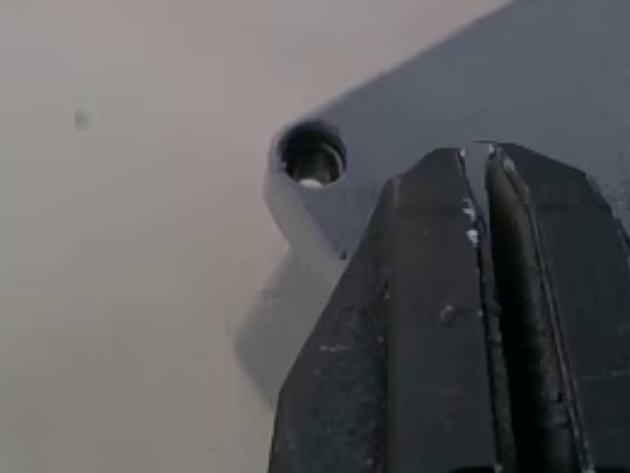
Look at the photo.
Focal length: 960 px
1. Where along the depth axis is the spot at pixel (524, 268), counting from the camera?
7.4 cm
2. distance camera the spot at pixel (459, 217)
8.0 cm
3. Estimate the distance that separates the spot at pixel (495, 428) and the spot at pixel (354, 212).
4.9 cm
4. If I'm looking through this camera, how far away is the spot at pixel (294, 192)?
10.8 cm
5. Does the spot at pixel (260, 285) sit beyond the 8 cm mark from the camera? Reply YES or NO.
YES
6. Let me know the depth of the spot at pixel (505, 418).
6.3 cm
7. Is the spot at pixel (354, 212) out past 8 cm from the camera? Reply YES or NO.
YES
